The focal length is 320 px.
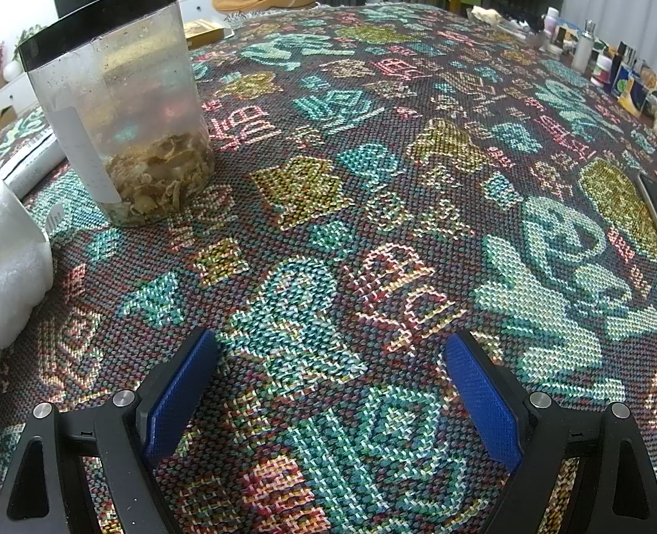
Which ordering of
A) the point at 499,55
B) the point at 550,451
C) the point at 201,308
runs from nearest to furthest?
the point at 550,451, the point at 201,308, the point at 499,55

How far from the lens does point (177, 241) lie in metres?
0.148

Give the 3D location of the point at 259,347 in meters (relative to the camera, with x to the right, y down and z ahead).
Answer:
(-0.026, 0.031, 0.118)

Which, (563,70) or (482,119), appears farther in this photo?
(563,70)

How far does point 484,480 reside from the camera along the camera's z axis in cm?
8.5

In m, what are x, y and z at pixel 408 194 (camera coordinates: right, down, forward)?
(0.043, -0.038, 0.162)

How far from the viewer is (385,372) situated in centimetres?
11.2

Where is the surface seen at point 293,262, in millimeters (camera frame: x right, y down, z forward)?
(-15, -2, 140)

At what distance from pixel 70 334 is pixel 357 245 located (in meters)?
0.150

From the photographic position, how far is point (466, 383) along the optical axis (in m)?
0.092

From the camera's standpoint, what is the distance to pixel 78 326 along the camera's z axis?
4.69 inches

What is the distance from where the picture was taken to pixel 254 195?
0.537 feet

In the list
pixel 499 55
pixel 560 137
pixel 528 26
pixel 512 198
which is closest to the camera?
pixel 512 198

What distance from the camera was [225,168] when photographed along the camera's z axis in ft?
0.589

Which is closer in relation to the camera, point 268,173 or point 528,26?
point 268,173

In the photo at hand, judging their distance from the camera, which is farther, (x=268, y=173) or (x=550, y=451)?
(x=268, y=173)

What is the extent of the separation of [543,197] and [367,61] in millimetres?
218

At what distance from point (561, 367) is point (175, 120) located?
0.210 meters

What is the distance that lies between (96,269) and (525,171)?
26.8 cm

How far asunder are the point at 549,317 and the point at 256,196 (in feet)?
0.519

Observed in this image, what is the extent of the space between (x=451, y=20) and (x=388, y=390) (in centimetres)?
63.9

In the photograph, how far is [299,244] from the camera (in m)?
0.145

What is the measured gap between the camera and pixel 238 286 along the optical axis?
133mm
